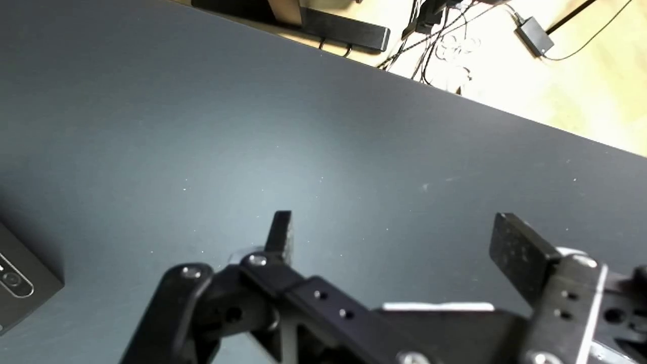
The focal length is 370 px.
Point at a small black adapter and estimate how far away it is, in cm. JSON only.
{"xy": [533, 36], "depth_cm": 131.7}
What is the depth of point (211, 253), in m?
0.494
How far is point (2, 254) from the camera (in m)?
0.449
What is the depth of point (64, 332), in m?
0.509
